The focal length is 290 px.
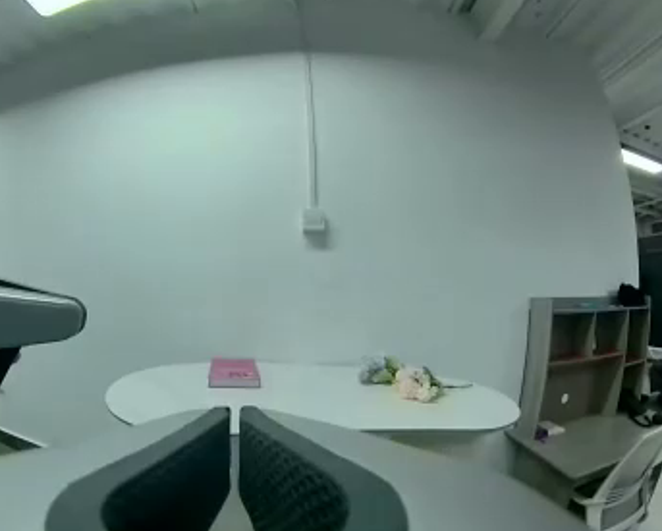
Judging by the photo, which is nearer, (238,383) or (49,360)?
(238,383)

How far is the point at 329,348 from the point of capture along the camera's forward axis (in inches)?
43.27

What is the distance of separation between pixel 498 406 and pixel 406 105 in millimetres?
1158

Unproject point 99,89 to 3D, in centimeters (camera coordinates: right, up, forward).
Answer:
(-109.1, 92.5, 103.1)

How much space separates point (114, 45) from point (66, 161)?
0.71m

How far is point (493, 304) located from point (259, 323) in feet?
3.12

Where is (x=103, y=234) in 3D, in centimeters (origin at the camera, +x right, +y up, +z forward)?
(-96.1, 14.5, 99.6)

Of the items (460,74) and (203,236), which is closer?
(203,236)

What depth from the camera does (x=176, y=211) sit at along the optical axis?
41.36 inches

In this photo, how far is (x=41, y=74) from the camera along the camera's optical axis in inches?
38.60

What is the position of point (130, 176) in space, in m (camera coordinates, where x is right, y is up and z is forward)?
(-0.841, 0.403, 1.030)

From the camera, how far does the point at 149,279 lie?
3.334 feet

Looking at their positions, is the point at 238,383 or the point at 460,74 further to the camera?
the point at 460,74

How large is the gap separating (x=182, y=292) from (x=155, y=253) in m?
0.20

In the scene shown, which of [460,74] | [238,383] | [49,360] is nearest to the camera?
[238,383]

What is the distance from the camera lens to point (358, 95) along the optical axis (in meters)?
1.19

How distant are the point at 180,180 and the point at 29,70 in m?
1.44

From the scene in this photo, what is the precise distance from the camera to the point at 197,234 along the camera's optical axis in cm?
105.7

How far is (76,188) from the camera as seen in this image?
38.85 inches

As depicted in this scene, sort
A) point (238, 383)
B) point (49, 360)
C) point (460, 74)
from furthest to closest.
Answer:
point (460, 74) > point (49, 360) > point (238, 383)

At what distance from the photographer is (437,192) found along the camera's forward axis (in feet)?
3.95

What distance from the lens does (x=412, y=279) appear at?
1.16m

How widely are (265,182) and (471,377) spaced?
1148 mm
